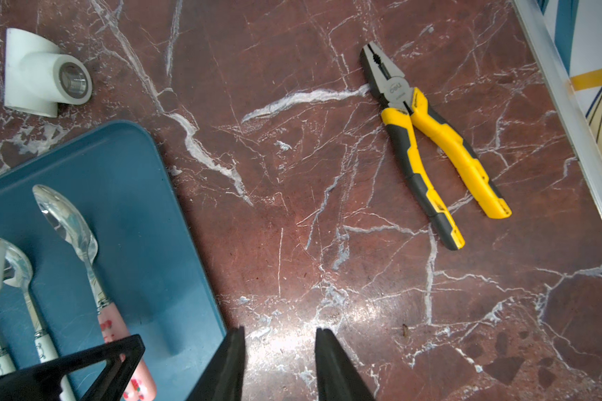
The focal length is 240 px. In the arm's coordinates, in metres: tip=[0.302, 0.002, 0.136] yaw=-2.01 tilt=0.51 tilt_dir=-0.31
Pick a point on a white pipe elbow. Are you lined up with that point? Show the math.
White pipe elbow: pixel (38, 76)
Where the gripper would land: (289, 271)
Error right in the image ≈ -0.210 m
Error up in the image ≈ 0.156 m
Image right, in the arm's axes = (cos(yaw), sin(yaw)) = (cos(-2.01), sin(-2.01)) = (-0.425, -0.905)
Image up, in the arm's axes = (-sin(yaw), cos(yaw)) = (0.905, -0.425)
Move = error right * image right + error up * image up = -0.210 * (-0.425, -0.905) + 0.156 * (0.905, -0.425) = (0.230, 0.124) m
Target = tip + move = (0.302, 0.002) + (0.230, 0.124) = (0.532, 0.126) m
Length of the move = sqrt(0.230^2 + 0.124^2) = 0.261 m
Lined up (within 0.02 m)? 0.261 >= 0.02, so no
